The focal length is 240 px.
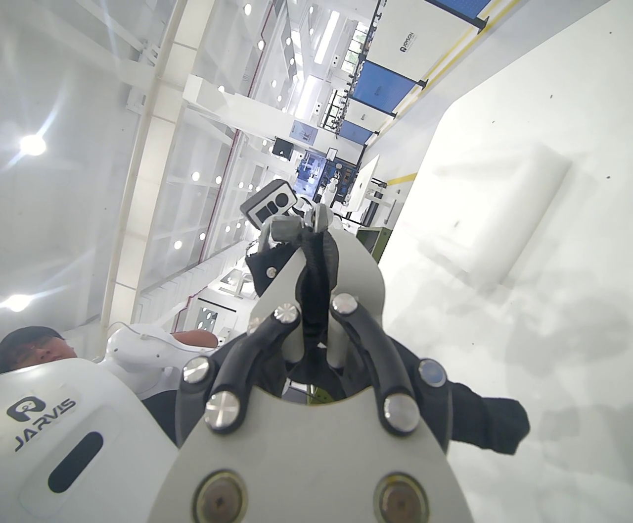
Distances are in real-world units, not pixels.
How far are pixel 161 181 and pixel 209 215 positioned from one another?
7.774 feet

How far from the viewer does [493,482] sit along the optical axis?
20.2cm

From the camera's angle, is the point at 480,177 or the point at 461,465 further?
the point at 480,177

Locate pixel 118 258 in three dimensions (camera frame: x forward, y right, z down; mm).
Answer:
(3982, -3449, 118)

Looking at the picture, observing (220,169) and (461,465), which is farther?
(220,169)

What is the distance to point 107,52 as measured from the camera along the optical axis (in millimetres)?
2881

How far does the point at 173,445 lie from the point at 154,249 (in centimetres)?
539.6

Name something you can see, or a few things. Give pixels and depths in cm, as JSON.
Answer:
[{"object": "lock", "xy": [296, 226], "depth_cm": 12.4}, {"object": "white block", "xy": [524, 213], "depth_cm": 25.4}]

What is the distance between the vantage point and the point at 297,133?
4928 millimetres

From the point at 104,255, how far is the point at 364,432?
544.3 centimetres

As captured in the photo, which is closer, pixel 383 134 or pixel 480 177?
pixel 480 177

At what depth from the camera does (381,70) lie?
3468 mm

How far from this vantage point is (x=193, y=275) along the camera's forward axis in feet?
19.464

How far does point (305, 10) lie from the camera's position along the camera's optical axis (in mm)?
5312

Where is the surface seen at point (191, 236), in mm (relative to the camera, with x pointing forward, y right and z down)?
(5795, -3096, -384)

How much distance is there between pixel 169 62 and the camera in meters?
3.484

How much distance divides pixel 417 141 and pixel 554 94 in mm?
3105

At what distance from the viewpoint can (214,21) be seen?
3766 millimetres
